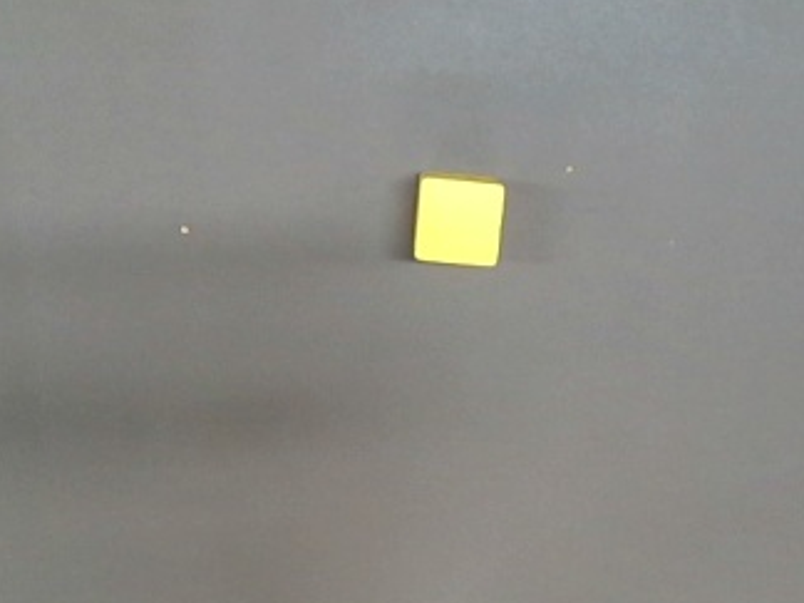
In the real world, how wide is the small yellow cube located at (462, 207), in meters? ~0.050 meters
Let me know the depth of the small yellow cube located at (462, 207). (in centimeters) ~57.0 centimeters
